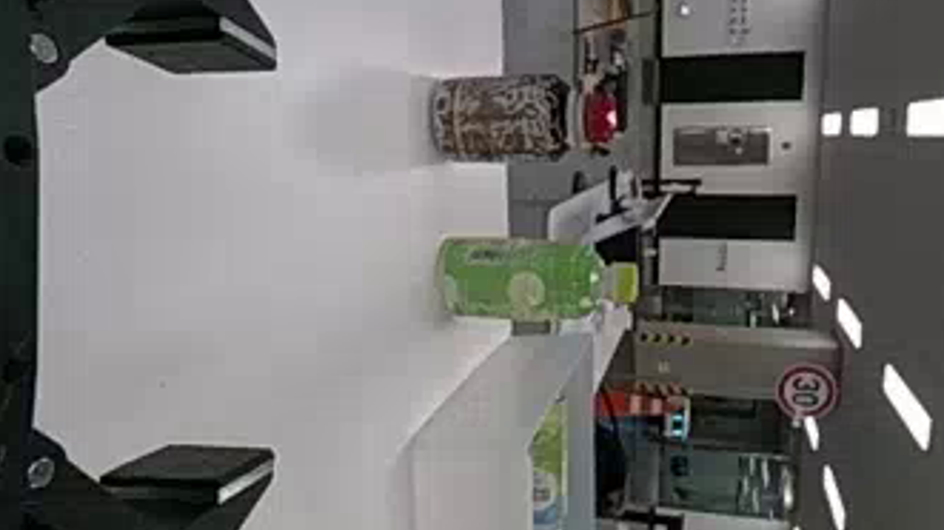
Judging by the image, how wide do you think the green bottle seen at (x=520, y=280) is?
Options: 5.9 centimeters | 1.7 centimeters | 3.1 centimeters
5.9 centimeters
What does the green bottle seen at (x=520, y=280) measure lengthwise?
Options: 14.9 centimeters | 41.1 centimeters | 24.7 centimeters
14.9 centimeters
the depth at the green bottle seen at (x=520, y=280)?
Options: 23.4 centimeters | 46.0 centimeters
46.0 centimeters
